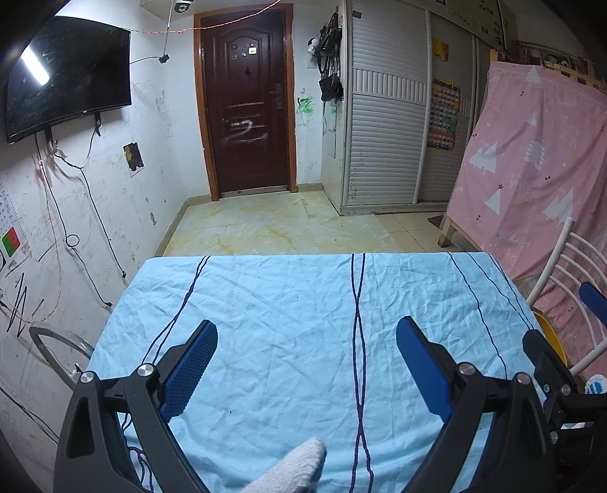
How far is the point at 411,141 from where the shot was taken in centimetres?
162.2

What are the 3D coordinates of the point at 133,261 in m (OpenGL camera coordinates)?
(-1.054, -0.014, -1.155)

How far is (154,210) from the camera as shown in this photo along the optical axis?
1492 millimetres

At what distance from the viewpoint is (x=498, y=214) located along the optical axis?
1.015 meters

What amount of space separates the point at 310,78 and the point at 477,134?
1.510 m

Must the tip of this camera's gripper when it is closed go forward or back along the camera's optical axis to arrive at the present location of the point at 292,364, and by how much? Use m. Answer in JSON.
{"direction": "forward", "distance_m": 0.066}

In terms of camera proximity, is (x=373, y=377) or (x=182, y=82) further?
(x=182, y=82)

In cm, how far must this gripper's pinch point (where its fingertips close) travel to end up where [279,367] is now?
9.3

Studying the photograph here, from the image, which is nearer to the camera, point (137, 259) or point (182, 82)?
point (137, 259)

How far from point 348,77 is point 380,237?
123.4 cm

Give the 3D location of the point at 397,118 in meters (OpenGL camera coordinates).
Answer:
(0.731, 1.106, -1.485)

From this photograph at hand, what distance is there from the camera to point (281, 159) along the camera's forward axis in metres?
2.197

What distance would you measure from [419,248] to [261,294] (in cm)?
161.7

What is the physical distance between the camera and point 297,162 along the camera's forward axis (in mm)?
2233

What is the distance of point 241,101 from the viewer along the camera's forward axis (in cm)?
177.6

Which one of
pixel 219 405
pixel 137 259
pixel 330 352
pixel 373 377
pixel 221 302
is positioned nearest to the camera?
pixel 219 405

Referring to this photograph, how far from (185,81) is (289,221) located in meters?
1.695

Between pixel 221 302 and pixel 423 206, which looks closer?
pixel 221 302

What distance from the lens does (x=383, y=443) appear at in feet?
0.434

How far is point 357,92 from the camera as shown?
4.389 ft

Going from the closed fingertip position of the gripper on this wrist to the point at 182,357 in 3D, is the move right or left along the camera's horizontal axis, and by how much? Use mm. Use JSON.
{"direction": "left", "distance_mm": 48}

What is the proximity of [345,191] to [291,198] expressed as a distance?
634 millimetres

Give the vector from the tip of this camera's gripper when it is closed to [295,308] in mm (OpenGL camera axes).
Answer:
(-10, -19, -119)

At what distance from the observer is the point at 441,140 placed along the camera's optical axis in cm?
167.2

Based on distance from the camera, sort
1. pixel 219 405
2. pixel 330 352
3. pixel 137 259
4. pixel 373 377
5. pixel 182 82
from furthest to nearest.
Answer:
pixel 182 82, pixel 137 259, pixel 330 352, pixel 373 377, pixel 219 405

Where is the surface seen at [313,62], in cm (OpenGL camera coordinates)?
(7.7, 181.2, -157.7)

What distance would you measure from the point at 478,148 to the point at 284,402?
168.8cm
